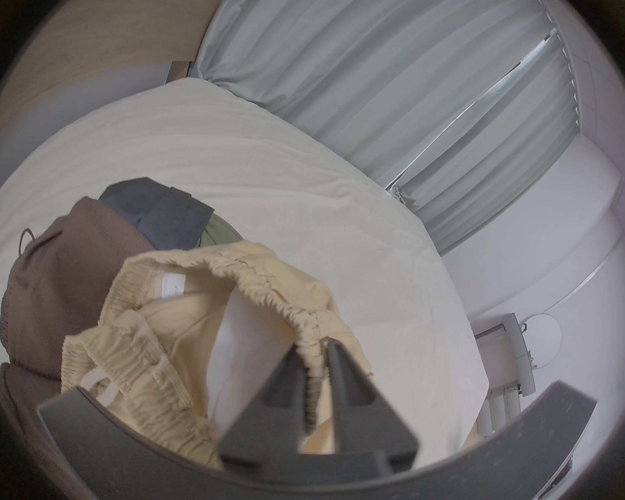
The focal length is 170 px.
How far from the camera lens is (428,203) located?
1.362 m

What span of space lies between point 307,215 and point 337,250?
0.340 feet

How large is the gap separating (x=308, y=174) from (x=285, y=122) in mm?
525

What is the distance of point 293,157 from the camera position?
0.547 meters

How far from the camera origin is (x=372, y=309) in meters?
0.348

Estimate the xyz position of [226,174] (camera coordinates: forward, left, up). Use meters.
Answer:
(0.313, 0.174, 0.152)

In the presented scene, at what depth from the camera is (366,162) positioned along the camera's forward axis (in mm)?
1060

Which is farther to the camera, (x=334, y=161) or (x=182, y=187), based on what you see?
(x=334, y=161)

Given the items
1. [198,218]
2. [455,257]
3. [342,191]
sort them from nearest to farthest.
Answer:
[198,218]
[342,191]
[455,257]

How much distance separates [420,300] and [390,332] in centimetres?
25.9

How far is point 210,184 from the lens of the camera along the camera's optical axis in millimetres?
275

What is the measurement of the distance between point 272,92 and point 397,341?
111.7 cm

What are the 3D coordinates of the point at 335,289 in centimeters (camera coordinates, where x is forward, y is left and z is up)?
(31.9, -4.3, -7.3)

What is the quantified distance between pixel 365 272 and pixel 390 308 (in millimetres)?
109

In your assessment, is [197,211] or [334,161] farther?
[334,161]

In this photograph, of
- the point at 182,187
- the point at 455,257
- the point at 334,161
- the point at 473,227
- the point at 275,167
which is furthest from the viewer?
the point at 455,257

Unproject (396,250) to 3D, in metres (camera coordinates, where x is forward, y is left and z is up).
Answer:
(0.619, -0.318, 0.000)

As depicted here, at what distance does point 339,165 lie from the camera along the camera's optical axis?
83.3 centimetres

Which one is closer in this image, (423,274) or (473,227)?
(423,274)

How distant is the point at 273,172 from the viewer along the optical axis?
16.42 inches

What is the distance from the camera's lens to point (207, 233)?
19.3 cm

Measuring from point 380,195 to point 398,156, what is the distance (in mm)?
342

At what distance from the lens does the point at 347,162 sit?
1.005 m
